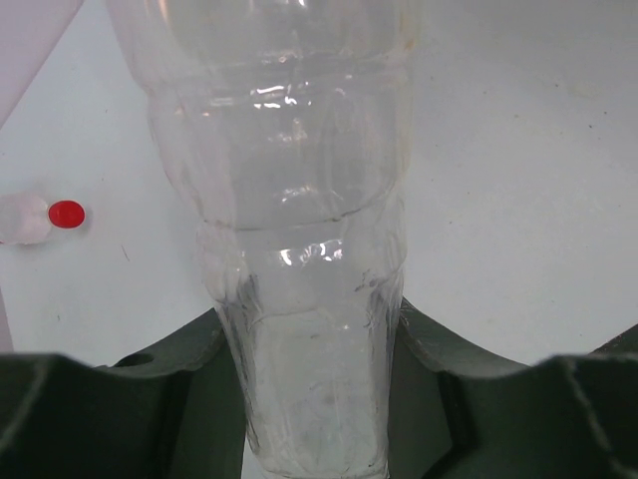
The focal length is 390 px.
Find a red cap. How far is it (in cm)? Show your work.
Position in the image: (67, 215)
Edge pixels: (66, 201), (66, 228)
Span in pixels = 228 - 201 = 27 px
Real span ≈ 3.1 cm
Distance = focal length · real span / span in pixels = 390 · 3.1 / 27 = 44.8 cm
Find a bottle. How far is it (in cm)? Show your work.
Position in the image: (30, 222)
Edge pixels: (42, 198), (42, 241)
Span in pixels = 241 - 198 = 43 px
Real span ≈ 5.8 cm
Distance = focal length · real span / span in pixels = 390 · 5.8 / 43 = 52.6 cm
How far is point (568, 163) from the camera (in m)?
0.236
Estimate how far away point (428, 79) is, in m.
0.287
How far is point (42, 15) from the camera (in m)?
0.538
